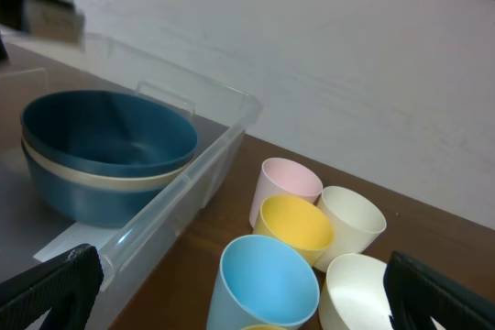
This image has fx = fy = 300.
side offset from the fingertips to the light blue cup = 2.2 centimeters right.
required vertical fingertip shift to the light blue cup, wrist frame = 12.7 centimeters down.
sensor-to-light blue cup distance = 25.8 centimeters.
